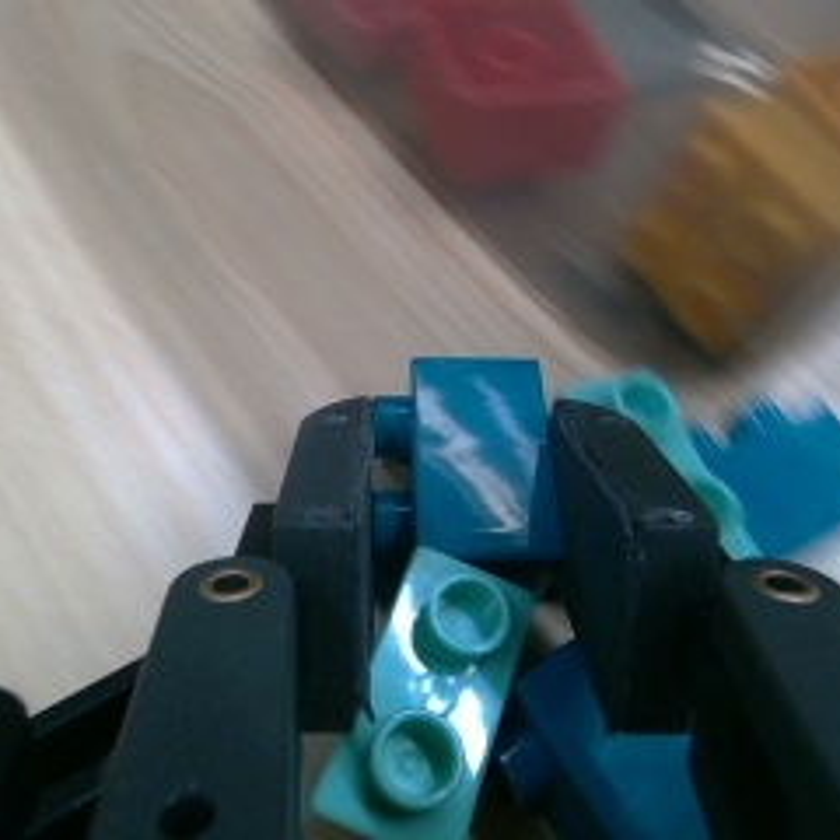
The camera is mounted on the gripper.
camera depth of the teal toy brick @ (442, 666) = 3.6 inches.
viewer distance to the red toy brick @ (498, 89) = 5.3 inches.
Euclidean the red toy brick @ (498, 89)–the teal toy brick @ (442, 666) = 3.9 inches.
